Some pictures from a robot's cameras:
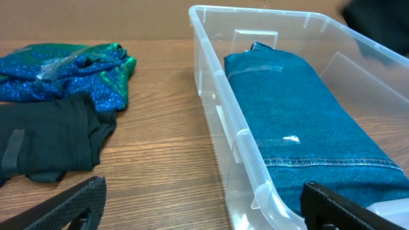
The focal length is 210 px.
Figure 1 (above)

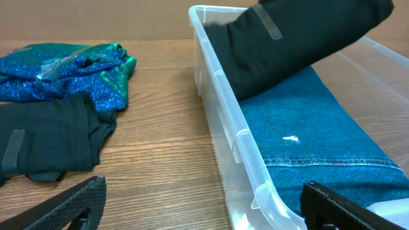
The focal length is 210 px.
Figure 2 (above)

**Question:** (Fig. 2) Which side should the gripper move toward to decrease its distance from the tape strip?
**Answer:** Right

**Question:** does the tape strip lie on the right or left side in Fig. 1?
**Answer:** Left

